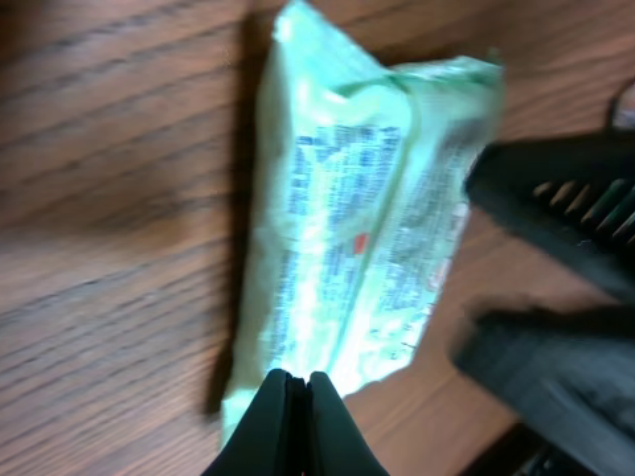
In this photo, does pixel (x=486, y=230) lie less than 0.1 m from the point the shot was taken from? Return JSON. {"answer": false}
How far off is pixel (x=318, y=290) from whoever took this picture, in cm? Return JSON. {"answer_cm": 10.3}
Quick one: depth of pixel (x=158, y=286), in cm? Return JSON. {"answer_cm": 10.4}
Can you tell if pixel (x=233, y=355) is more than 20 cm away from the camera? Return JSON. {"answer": false}
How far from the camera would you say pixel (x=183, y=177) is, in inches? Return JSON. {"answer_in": 3.7}
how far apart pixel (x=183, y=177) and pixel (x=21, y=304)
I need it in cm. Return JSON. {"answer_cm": 4.3}
